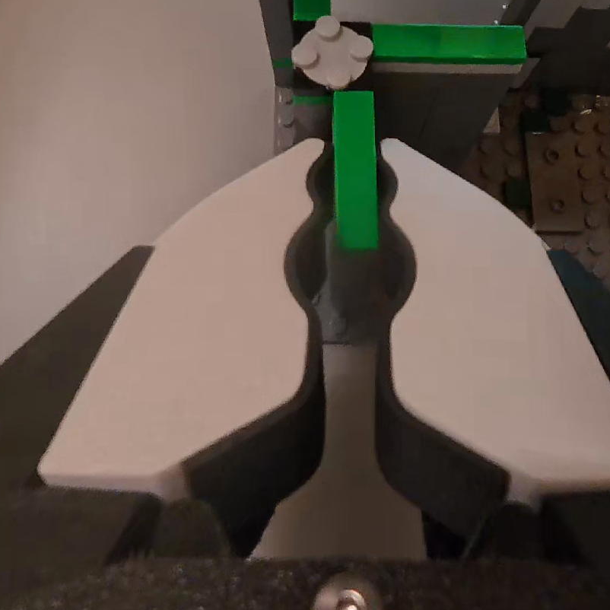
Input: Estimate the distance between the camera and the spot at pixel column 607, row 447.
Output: roughly 68 mm
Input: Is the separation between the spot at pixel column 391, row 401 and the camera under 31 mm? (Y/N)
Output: N
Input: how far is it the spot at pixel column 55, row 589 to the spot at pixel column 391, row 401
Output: roughly 37 mm
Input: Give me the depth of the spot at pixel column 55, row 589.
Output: roughly 57 mm
